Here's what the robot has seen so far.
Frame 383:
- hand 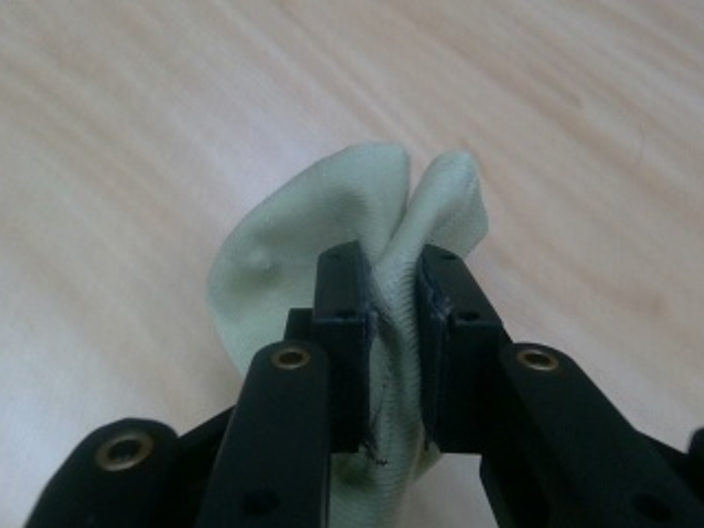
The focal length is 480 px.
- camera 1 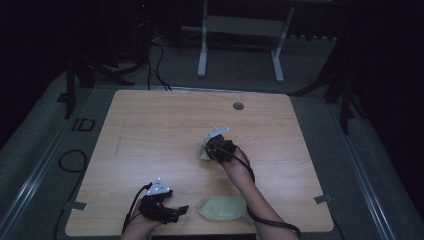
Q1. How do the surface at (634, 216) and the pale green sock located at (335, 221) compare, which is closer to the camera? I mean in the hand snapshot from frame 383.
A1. The pale green sock located at (335, 221)

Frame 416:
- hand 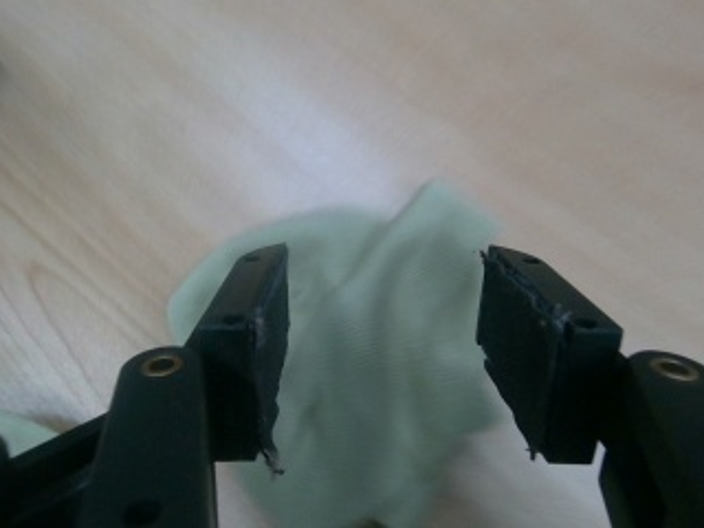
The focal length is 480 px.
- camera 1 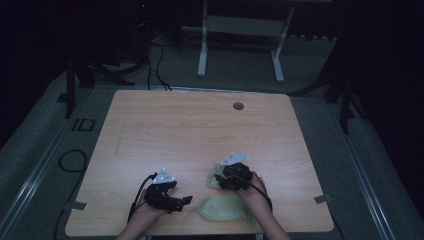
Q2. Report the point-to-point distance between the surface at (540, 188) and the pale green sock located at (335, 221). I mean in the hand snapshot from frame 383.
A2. 120 mm

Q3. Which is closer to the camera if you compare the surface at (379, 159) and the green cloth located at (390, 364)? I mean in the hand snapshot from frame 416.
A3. The green cloth located at (390, 364)

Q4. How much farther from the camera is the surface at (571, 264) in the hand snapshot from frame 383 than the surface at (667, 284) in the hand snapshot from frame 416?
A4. 29 mm

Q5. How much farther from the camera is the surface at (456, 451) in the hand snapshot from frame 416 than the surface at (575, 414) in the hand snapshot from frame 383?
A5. 68 mm

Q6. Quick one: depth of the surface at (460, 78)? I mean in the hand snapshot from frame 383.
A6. 213 mm

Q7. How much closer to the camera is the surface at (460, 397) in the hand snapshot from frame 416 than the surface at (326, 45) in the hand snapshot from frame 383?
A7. 75 mm

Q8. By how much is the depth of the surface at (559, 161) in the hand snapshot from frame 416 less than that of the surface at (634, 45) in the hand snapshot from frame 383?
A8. 68 mm

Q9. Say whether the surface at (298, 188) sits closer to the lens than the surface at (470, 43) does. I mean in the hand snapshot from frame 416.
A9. Yes

